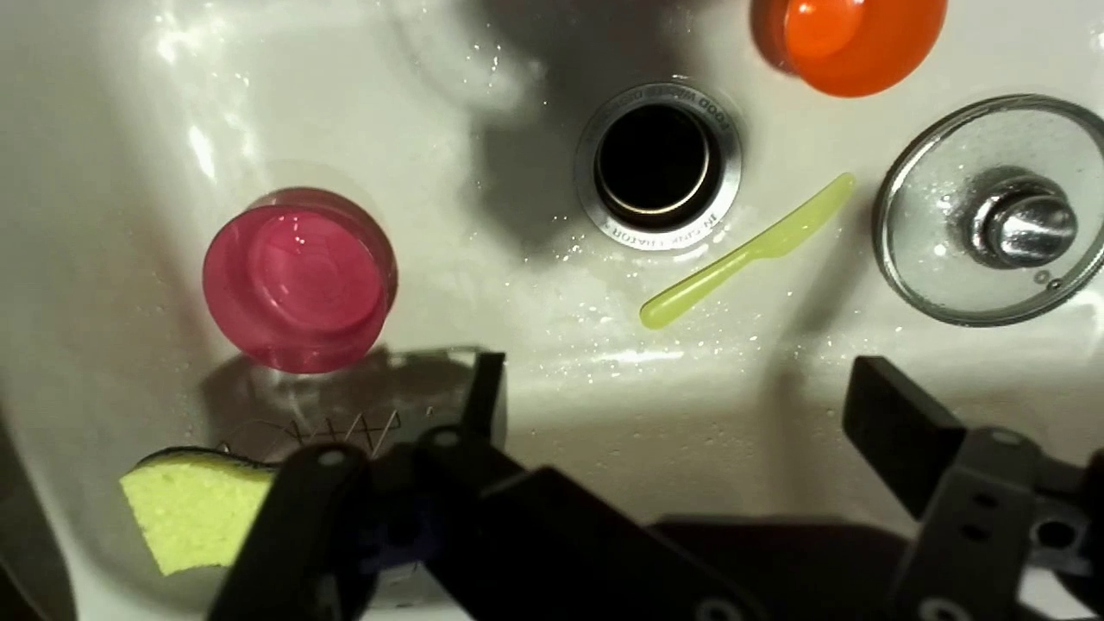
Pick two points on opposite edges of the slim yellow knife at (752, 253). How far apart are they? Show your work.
Actual size ≈ 17.0 cm
Opposite edges: (644, 324), (853, 188)
Size in the image = √((853 − 644)² + (324 − 188)²) = 249 px
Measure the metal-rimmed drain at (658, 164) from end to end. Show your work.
Actual size ≈ 11.3 cm
Opposite edges: (658, 83), (658, 250)
Size in the image = 250 − 83 = 167 px
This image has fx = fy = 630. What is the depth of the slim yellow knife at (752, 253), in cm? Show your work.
Distance from the camera = focal length × actual size ÷ size in the image = 630 × 17.0 ÷ 249 = 43.0 cm
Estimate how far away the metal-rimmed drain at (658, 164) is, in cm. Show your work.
Distance from the camera = focal length × actual size ÷ size in the image = 630 × 11.3 ÷ 167 = 42.6 cm
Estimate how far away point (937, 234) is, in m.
0.424
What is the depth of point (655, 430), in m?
0.479
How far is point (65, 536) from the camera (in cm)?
34.6
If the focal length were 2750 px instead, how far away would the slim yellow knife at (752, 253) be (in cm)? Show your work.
Distance from the camera = focal length × actual size ÷ size in the image = 2750 × 17.0 ÷ 249 = 187.8 cm
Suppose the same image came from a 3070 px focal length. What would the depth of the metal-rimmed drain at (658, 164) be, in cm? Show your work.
Distance from the camera = focal length × actual size ÷ size in the image = 3070 × 11.3 ÷ 167 = 207.7 cm
